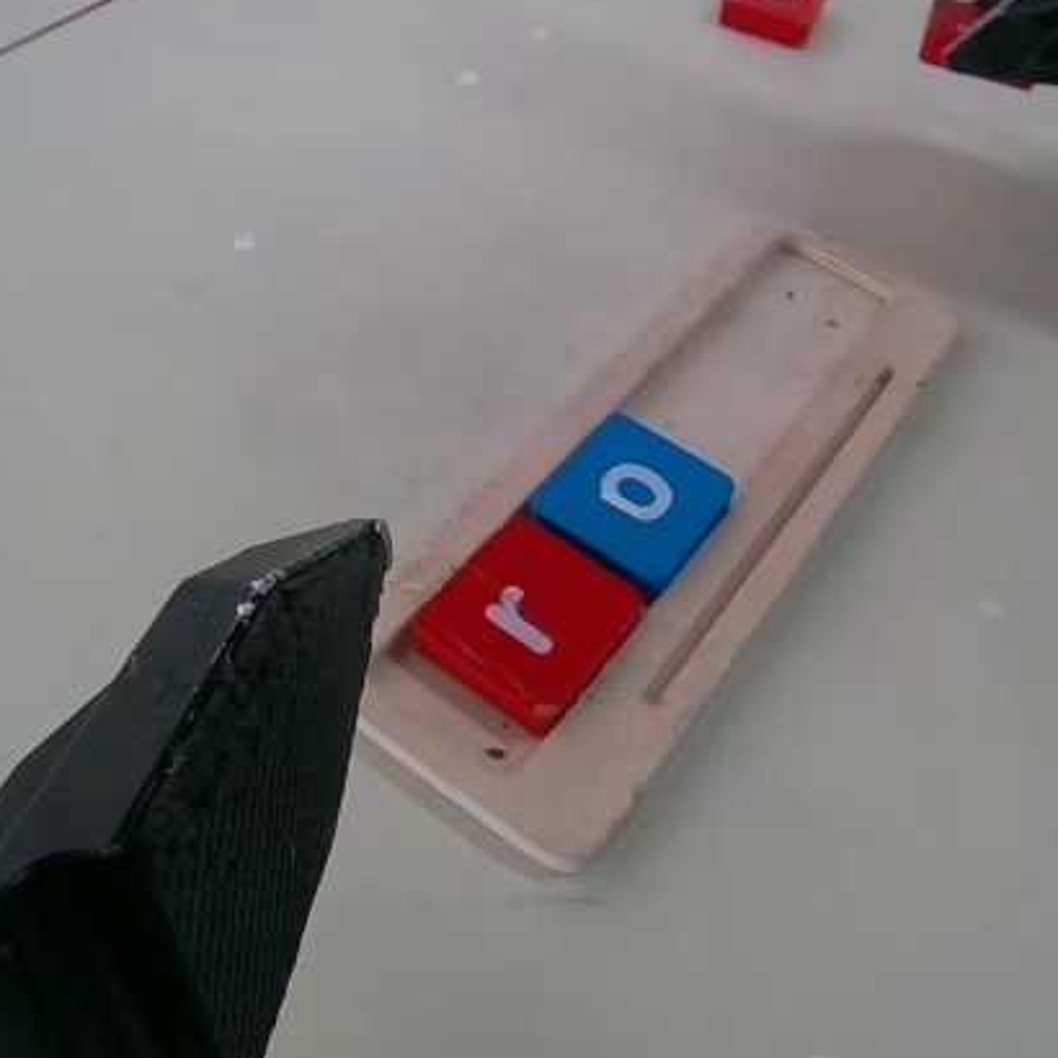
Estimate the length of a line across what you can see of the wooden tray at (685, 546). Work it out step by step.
True size ≈ 5.9 cm
Edges: (534, 438), (770, 606)
Size in the image = √((770 - 534)² + (606 - 438)²) = 290 px
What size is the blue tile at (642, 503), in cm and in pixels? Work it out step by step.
True size ≈ 3.1 cm
Edges: (572, 456), (700, 543)
Size in the image = √((700 - 572)² + (543 - 456)²) = 155 px
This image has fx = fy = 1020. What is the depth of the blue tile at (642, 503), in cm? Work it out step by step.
Distance = focal length × true size / size in the image = 1020 × 3.1 / 155 = 20.4 cm
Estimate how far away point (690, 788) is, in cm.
17.4
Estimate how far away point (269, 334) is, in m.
0.218
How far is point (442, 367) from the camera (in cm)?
22.0
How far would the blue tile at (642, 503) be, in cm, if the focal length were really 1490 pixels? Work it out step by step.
Distance = focal length × true size / size in the image = 1490 × 3.1 / 155 = 29.8 cm
